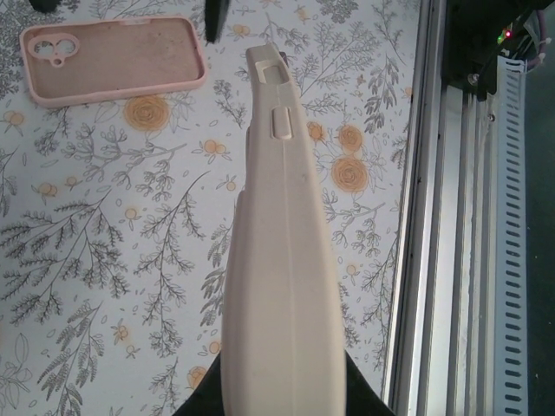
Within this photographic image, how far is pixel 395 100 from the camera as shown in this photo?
420mm

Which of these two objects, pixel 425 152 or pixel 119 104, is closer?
pixel 119 104

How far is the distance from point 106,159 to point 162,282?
0.384ft

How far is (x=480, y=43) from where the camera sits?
0.452 metres

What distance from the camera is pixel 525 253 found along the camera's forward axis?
406 mm

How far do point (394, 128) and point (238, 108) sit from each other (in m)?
0.172

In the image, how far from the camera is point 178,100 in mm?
352

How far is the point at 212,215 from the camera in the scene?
1.089 ft

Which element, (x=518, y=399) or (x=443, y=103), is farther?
(x=443, y=103)

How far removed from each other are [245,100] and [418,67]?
0.721ft

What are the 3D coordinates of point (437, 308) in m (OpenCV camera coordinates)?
(0.155, 0.098, 0.363)

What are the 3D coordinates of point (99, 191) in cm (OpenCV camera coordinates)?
(-14.9, -1.3, 31.2)

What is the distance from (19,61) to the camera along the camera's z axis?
0.322m

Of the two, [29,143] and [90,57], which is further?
[90,57]

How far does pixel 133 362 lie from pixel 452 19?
0.516 m

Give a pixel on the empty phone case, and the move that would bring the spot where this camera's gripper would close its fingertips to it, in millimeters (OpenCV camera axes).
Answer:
[114, 59], offset (-152, -172, 248)

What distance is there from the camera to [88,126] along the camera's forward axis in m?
0.324

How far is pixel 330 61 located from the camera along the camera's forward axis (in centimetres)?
41.1
